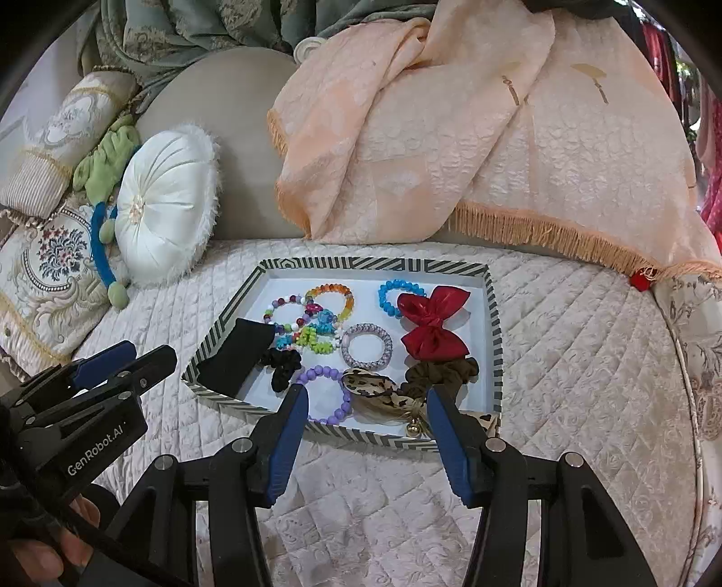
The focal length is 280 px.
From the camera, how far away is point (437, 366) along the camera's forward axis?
0.24 meters

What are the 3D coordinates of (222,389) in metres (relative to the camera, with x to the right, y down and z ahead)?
(-0.145, 0.072, 0.257)

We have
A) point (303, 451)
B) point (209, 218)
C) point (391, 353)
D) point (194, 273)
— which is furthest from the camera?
point (194, 273)

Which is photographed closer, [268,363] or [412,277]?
[268,363]

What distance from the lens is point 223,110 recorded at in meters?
0.41

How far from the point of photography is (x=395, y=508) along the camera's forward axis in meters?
0.18

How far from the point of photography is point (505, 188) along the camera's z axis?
31.8 centimetres

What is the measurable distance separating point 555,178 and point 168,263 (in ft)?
2.28

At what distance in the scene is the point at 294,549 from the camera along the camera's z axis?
163 millimetres

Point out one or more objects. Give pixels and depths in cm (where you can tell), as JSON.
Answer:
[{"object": "leopard bow", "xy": [379, 392], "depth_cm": 22.5}, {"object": "red bow", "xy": [433, 325], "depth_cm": 27.9}, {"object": "striped tray", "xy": [497, 343], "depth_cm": 24.7}, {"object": "purple bead bracelet", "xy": [315, 375]}, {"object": "black band", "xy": [234, 356]}]

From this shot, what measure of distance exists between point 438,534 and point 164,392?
1.186 feet

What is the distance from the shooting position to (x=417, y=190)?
1.204 ft

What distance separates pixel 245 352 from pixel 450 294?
0.776ft

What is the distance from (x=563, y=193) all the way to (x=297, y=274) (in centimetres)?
41.7

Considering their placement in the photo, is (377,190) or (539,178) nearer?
(539,178)

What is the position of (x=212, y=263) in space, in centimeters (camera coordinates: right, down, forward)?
(-31.9, -12.2, 51.9)

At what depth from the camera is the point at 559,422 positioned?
0.20 meters

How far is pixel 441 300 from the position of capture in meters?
0.30
